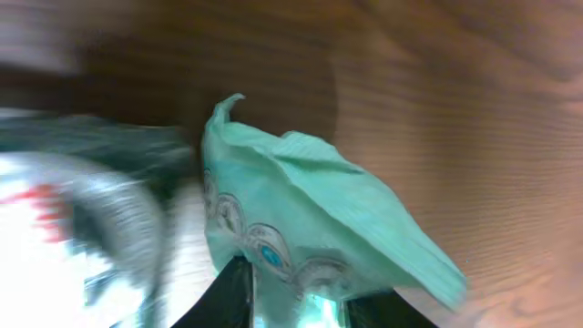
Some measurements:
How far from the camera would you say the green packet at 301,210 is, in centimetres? 7.4
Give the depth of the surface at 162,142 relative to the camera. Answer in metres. 0.096
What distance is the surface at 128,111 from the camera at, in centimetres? 8.9
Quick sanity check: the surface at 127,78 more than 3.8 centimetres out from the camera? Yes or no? yes
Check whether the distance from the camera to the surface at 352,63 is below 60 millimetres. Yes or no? no
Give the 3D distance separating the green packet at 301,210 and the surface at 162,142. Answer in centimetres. 5.2
